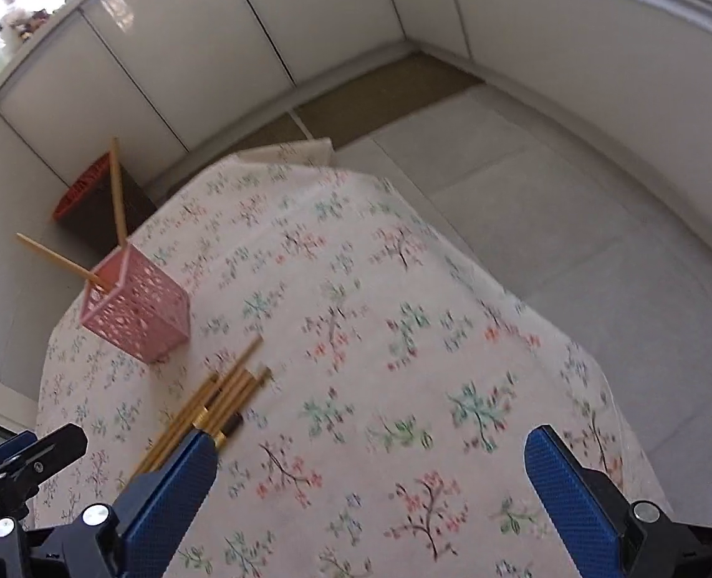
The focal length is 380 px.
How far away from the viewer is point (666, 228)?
50.1cm

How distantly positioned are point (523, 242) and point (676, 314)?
0.28 metres

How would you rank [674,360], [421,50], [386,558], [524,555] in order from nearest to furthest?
1. [524,555]
2. [386,558]
3. [674,360]
4. [421,50]

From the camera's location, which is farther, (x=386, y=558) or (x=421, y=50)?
(x=421, y=50)

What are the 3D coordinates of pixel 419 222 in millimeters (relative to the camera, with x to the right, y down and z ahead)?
(64, -68, 382)

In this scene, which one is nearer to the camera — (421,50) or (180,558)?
(180,558)

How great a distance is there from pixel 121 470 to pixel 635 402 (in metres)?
0.62

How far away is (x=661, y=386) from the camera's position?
38.7 cm

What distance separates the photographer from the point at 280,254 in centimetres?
38.3

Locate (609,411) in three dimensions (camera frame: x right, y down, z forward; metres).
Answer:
(0.168, 0.078, 0.205)

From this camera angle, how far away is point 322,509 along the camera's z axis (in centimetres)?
22.8

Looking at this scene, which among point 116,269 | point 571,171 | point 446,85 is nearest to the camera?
point 116,269

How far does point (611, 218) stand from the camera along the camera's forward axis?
0.56m

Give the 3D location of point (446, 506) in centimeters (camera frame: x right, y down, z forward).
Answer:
(5.4, 13.2, 20.2)

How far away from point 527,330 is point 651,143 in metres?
0.47

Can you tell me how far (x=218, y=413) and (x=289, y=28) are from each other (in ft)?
3.65

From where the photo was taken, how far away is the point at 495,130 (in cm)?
78.2

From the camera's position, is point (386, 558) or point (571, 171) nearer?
point (386, 558)

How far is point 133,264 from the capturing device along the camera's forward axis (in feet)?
1.08

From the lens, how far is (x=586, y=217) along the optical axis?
1.885 feet

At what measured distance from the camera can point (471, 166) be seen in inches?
29.05

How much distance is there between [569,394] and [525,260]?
0.40m

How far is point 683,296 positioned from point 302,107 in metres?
1.18
